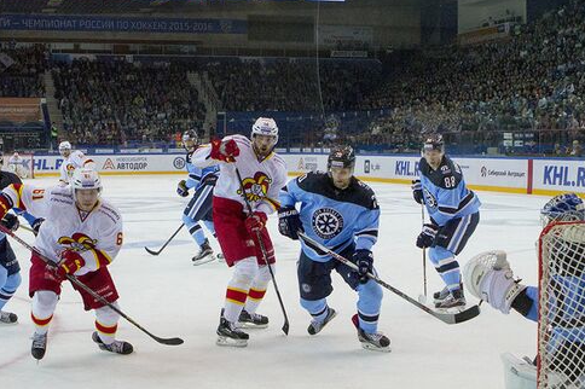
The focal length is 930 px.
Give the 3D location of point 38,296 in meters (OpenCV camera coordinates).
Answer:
(-1.19, 0.48, 4.38)

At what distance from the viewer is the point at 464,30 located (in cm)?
2964

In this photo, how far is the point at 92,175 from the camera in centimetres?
430

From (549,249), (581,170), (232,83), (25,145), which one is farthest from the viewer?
(232,83)

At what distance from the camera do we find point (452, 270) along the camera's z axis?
5663mm

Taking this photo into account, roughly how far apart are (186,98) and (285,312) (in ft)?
82.1

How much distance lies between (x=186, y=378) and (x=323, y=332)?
3.73ft

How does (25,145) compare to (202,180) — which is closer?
(202,180)

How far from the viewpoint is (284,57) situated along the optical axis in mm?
30884

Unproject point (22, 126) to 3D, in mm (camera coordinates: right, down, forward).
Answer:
(-7879, -1995, 27423)

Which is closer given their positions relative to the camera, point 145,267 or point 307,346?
point 307,346

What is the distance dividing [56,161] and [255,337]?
18.1m

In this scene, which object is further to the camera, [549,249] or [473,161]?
[473,161]

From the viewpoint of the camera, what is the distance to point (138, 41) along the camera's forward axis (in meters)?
30.9

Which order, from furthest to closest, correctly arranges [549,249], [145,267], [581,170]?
[581,170] → [145,267] → [549,249]

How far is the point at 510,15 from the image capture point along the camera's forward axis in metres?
27.5

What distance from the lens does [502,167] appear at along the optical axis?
53.6ft

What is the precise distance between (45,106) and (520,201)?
18129 millimetres

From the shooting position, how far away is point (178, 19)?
3024cm

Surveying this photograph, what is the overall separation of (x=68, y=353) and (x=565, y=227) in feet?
9.25

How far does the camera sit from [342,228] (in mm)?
4670

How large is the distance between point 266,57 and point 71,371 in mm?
27100

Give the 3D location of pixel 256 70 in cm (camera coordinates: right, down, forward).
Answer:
(-116, -406, 3042)
